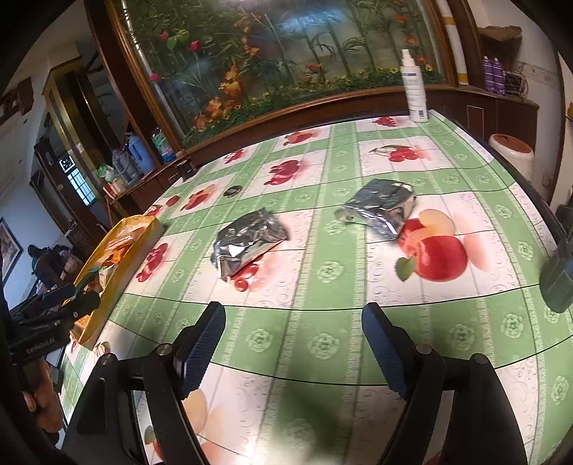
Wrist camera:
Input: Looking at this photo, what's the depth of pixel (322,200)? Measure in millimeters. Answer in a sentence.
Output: The z-distance from the camera to pixel (322,200) is 273 millimeters.
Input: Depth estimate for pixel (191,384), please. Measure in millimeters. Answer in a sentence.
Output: The depth of pixel (191,384) is 64 millimeters.
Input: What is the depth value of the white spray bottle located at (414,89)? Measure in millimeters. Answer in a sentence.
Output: The photo places the white spray bottle located at (414,89) at a depth of 322 millimeters.
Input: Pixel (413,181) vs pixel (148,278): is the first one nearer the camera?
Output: yes
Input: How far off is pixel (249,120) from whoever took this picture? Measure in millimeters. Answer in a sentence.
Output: Along the camera's viewing axis, pixel (249,120) is 1137 millimeters out.
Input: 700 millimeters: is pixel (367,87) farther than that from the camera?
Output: yes
